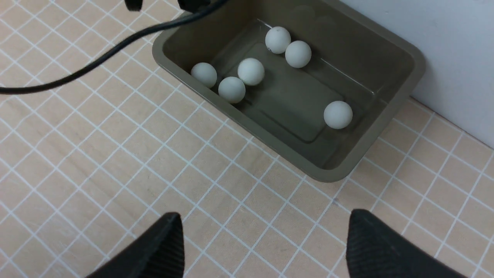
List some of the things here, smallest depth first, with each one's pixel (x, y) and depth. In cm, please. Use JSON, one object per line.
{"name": "white ball", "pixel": [338, 114], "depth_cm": 49.2}
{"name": "white ball", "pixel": [232, 89], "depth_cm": 50.5}
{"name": "white ball", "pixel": [205, 73], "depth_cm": 51.3}
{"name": "white ball", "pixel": [251, 71], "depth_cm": 52.0}
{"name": "white ball", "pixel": [298, 54], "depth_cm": 52.6}
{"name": "dark olive plastic bin", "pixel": [356, 61], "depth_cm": 52.7}
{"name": "white ball", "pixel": [277, 39], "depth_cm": 53.7}

